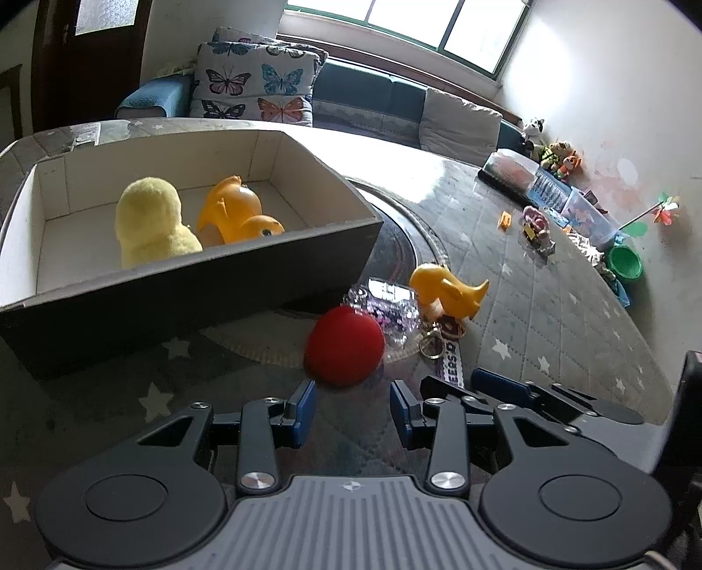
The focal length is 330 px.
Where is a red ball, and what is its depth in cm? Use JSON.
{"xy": [345, 349], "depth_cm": 21.1}
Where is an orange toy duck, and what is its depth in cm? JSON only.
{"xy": [432, 282], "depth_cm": 28.9}
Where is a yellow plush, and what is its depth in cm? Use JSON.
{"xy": [149, 228], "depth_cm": 16.6}
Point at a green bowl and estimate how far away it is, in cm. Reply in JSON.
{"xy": [625, 264], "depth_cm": 145.4}
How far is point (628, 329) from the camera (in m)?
0.445
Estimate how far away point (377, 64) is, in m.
1.780
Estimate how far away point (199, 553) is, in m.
0.038
